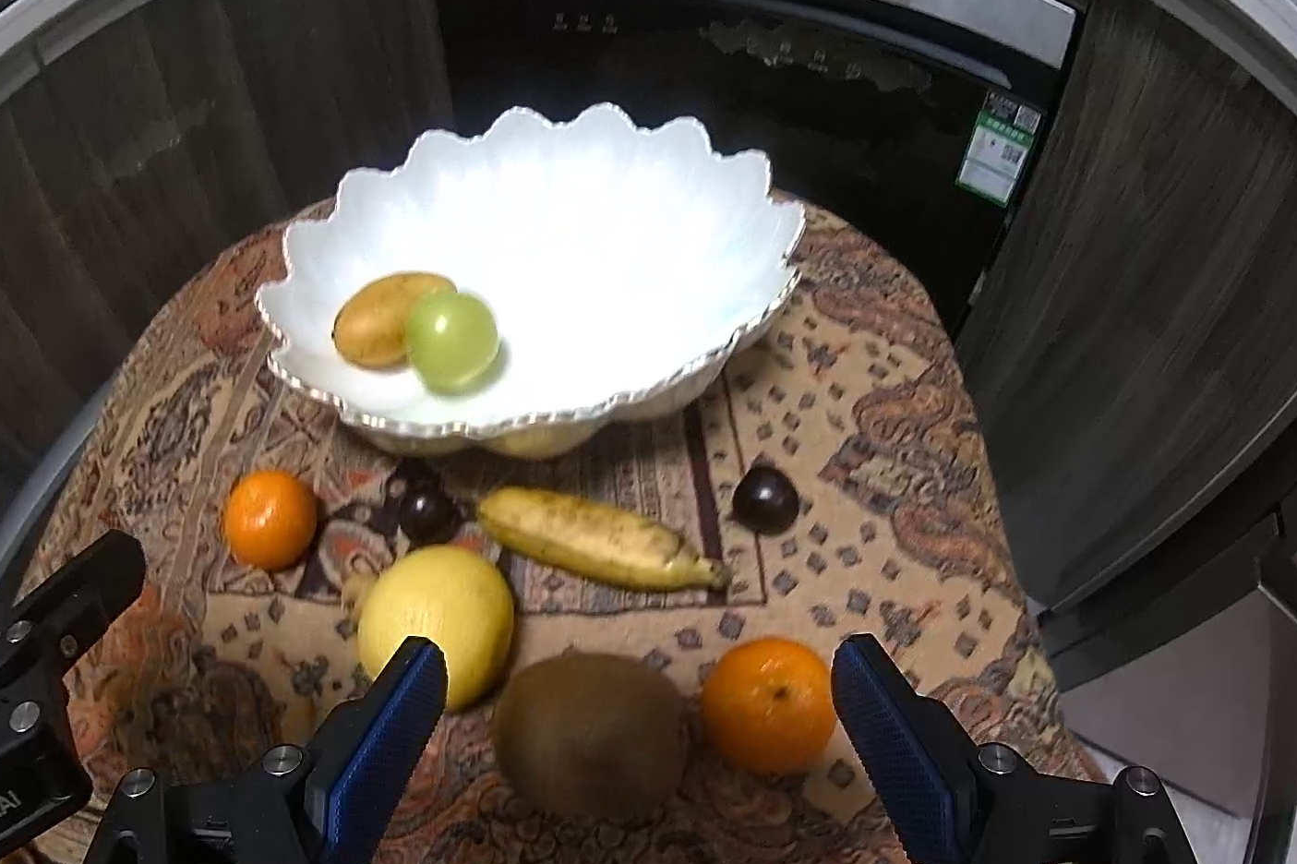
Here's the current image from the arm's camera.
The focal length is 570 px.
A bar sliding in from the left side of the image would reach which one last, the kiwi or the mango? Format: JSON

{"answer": "the kiwi"}

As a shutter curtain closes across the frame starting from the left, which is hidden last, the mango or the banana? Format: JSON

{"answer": "the banana"}

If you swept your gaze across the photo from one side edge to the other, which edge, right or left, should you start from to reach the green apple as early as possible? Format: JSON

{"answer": "left"}

